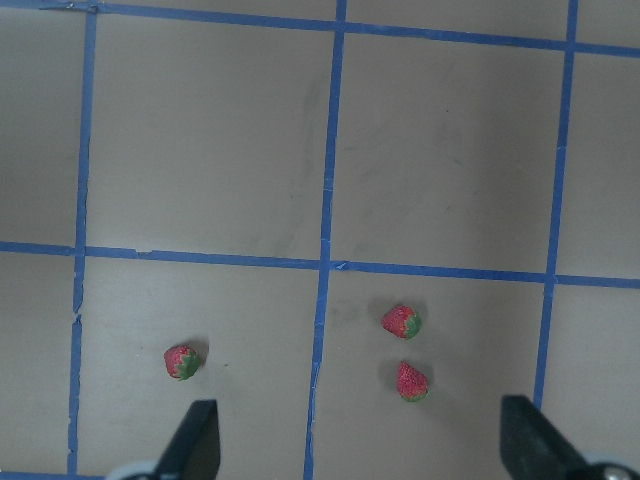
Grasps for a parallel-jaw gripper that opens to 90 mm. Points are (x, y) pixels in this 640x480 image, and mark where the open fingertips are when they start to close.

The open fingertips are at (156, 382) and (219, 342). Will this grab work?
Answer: Yes

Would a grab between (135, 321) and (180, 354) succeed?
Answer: No

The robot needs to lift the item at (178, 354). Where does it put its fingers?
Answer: [[160, 342], [205, 374]]

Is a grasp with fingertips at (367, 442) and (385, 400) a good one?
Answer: No

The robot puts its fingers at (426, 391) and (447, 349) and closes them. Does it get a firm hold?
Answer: No

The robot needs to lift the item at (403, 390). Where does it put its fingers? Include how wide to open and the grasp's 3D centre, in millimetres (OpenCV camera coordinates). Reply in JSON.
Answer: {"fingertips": [[388, 393], [430, 367]], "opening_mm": 52, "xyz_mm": [91, 144, 481]}

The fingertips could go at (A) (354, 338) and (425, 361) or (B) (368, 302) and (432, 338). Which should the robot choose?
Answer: B

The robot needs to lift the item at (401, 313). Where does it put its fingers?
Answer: [[380, 338], [420, 302]]

